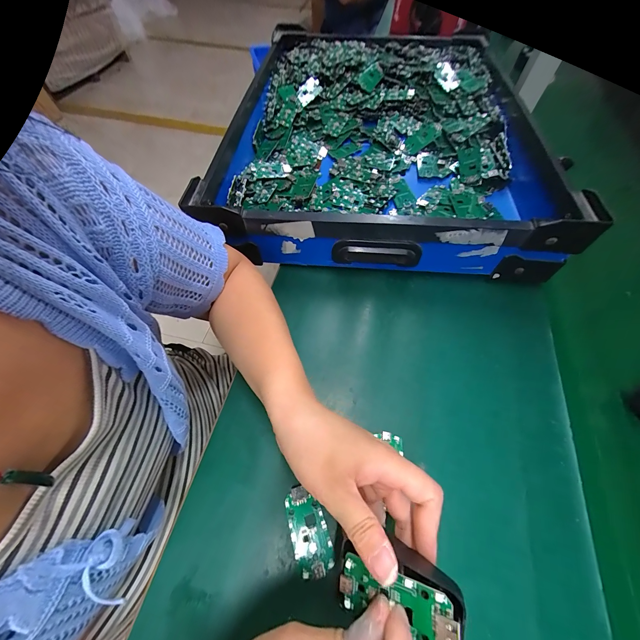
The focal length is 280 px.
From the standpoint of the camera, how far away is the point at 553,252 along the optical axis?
31.7 centimetres

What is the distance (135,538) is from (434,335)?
334 mm

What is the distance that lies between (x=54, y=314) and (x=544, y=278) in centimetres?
47.5

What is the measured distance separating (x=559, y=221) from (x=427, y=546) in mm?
317

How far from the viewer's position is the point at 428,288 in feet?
1.195

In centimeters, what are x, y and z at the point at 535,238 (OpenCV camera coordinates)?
(23.3, -8.8, 30.4)

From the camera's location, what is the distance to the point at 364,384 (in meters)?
0.305

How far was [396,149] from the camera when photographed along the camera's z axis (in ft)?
1.638

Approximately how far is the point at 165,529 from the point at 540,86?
870 mm

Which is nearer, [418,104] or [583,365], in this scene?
[418,104]

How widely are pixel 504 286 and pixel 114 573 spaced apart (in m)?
0.476

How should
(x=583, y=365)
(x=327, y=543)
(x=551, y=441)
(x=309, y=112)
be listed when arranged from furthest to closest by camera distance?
(x=583, y=365)
(x=309, y=112)
(x=551, y=441)
(x=327, y=543)

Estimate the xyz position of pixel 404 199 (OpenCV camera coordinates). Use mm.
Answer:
(131, -188, 437)

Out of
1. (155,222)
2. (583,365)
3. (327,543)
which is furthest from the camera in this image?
(583,365)

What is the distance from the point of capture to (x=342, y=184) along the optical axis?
0.451m

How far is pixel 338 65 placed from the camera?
0.548 meters

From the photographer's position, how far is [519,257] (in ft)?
1.083

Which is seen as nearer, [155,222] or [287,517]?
[155,222]

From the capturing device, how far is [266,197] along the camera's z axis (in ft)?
1.330

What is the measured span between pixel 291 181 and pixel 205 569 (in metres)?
0.483

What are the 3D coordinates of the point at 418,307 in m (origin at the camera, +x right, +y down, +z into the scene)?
(0.123, -0.015, 0.351)

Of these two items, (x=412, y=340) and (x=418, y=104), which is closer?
(x=412, y=340)

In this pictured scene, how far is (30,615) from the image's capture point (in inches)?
5.40
